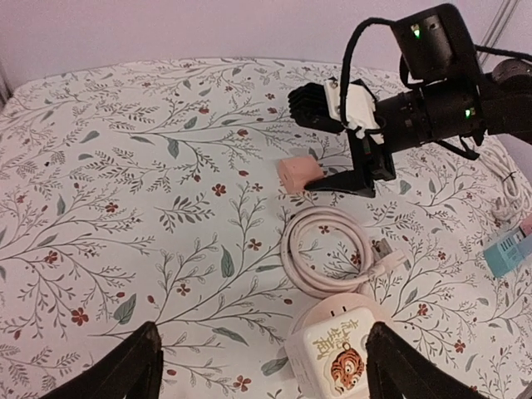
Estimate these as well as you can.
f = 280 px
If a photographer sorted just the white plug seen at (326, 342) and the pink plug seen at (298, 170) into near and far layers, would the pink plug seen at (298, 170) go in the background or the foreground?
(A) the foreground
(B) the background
(B) the background
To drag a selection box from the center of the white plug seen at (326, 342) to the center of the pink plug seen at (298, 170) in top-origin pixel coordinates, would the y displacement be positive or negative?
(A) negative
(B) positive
(A) negative
